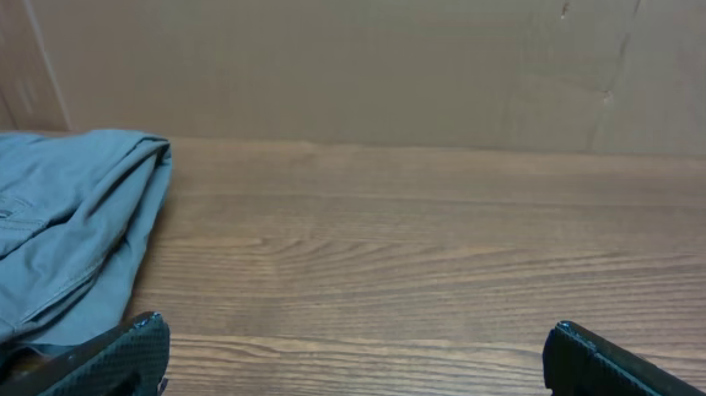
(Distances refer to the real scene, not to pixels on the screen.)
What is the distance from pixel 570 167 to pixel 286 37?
1.460ft

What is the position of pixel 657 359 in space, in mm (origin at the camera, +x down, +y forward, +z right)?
(121, 292, 228)

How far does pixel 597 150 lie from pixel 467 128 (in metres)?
0.22

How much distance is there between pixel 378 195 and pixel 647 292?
0.28 metres

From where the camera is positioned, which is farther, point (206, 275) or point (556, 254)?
point (556, 254)

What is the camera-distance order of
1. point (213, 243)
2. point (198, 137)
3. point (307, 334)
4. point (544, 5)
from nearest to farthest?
point (307, 334)
point (213, 243)
point (544, 5)
point (198, 137)

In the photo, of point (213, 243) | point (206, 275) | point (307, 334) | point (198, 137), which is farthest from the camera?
point (198, 137)

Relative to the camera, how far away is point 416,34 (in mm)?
544

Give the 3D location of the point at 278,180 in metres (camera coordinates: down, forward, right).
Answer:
(-0.022, 0.511, -0.095)

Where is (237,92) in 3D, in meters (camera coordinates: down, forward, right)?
(-0.156, 0.588, -0.170)

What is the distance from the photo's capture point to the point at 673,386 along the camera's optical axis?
6.2 cm

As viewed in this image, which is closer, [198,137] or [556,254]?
[556,254]

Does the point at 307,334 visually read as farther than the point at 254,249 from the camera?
No

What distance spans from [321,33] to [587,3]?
0.36 meters

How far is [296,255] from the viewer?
1.259ft

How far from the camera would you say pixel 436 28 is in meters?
0.54

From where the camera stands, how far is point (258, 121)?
611 millimetres

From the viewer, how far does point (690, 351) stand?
30.0cm

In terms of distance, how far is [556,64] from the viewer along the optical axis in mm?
562

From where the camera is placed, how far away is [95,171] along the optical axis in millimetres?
354

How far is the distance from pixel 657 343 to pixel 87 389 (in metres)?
0.38

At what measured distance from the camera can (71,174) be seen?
0.35m

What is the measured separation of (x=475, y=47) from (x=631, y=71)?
0.24 m
